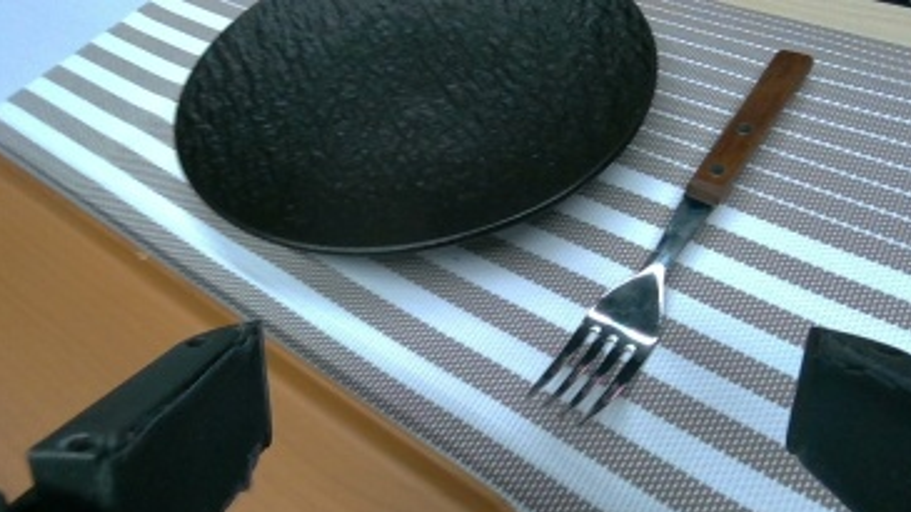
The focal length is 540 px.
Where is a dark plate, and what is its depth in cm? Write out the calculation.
Position in the image: (390, 123)
Edge pixels: (175, 126), (637, 126)
Span in pixels = 637 - 175 = 462 px
Actual span ≈ 19.3 cm
Depth = focal length * actual span / span in pixels = 540 * 19.3 / 462 = 22.6 cm
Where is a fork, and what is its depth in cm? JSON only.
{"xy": [615, 338], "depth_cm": 18.1}
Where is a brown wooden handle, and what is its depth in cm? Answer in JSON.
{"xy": [784, 73], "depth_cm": 23.0}
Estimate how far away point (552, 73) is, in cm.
24.2
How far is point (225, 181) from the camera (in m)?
0.217
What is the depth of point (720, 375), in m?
0.171
